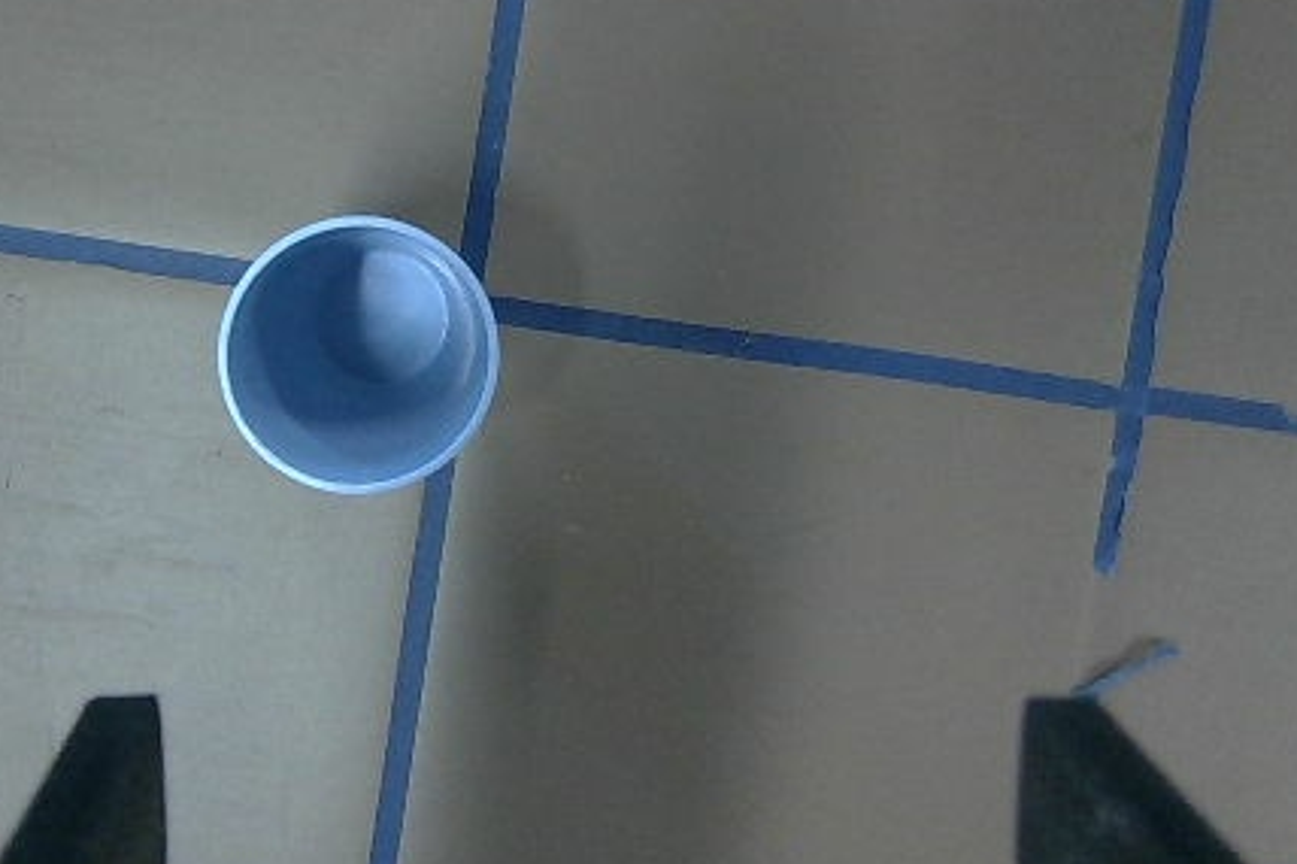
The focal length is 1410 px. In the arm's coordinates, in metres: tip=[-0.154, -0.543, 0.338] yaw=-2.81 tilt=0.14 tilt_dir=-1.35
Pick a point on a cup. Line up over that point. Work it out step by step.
Cup: pixel (359, 328)
Where the gripper would land: (502, 410)
Error right in the picture ~ -0.050 m
Error up in the picture ~ 0.030 m
Picture right, in the arm's axes = (cos(yaw), sin(yaw)) = (cos(-2.81), sin(-2.81)) = (-0.946, -0.326)
Picture up, in the arm's axes = (-sin(yaw), cos(yaw)) = (0.326, -0.946)
Move = error right * picture right + error up * picture up = -0.050 * (-0.946, -0.326) + 0.030 * (0.326, -0.946) = (0.057, -0.012) m
New position = tip + move = (-0.154, -0.543) + (0.057, -0.012) = (-0.097, -0.555) m
Length of the move = sqrt(0.057**2 + (-0.012)**2) = 0.058 m
Lined up before moving (within 0.02 m)? 0.058 >= 0.02, so no
